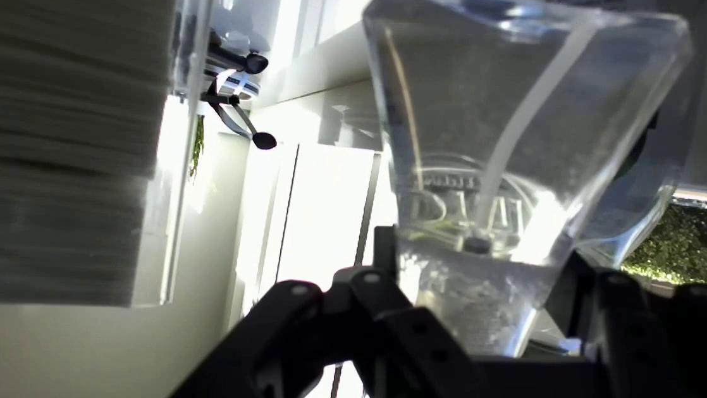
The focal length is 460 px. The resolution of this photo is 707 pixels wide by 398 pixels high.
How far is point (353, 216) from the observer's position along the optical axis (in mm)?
1016

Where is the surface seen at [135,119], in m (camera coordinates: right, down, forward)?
(-0.065, -0.024, 0.143)

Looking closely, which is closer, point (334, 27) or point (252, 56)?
point (334, 27)

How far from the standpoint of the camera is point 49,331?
5.621ft

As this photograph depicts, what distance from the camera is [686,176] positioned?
229 mm

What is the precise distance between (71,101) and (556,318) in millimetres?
155

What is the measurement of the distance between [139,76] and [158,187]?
3.3 centimetres

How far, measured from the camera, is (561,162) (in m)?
0.134

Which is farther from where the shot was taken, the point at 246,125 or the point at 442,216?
the point at 246,125

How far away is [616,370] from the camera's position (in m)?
0.079

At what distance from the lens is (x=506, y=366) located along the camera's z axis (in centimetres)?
9.2

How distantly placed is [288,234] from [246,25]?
113.7 centimetres

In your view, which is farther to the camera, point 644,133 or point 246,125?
point 246,125

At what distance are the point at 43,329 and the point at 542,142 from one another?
6.582 feet

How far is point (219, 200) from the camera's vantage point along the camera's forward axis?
76.07 inches

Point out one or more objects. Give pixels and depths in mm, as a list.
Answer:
- bottle [506, 131]: 133 mm

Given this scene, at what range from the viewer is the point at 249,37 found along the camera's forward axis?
0.576 meters

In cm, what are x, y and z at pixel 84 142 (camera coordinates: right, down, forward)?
(-7.7, -1.6, 13.8)
